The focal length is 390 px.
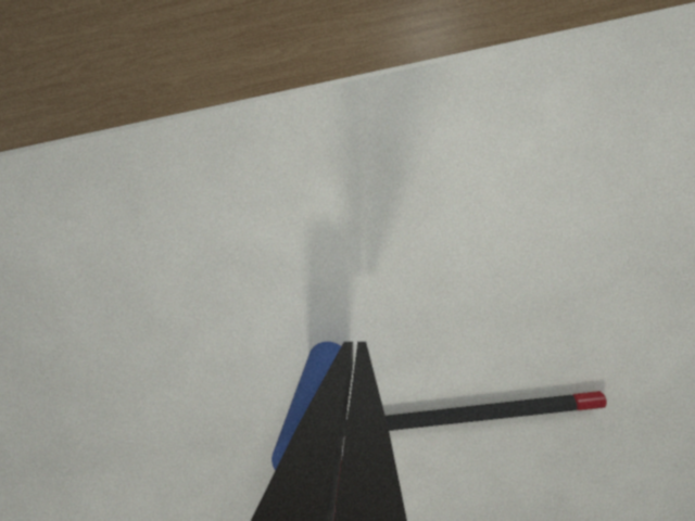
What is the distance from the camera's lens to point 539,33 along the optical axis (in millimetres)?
778

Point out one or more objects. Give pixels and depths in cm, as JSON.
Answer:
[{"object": "pencil", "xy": [496, 410], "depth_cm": 19.3}]

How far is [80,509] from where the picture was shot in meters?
0.250

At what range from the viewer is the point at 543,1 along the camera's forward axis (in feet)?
2.495

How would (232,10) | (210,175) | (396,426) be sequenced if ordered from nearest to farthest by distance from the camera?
(210,175), (396,426), (232,10)

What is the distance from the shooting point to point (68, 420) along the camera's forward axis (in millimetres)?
229

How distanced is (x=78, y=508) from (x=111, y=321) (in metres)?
0.132

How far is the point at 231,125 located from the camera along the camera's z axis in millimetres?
172

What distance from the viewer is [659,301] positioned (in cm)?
17.5

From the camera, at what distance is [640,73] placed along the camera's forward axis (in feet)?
0.486

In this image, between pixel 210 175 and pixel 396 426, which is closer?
pixel 210 175

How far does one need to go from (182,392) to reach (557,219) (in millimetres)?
207

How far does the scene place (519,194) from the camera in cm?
16.7

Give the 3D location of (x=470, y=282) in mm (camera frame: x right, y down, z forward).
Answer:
(59, 11, 182)

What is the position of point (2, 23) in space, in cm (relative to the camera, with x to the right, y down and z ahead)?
(-71.7, -49.8, 89.0)

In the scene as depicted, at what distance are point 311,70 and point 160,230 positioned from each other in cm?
76.7

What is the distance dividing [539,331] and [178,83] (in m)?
0.936

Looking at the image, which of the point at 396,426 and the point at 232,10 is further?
the point at 232,10
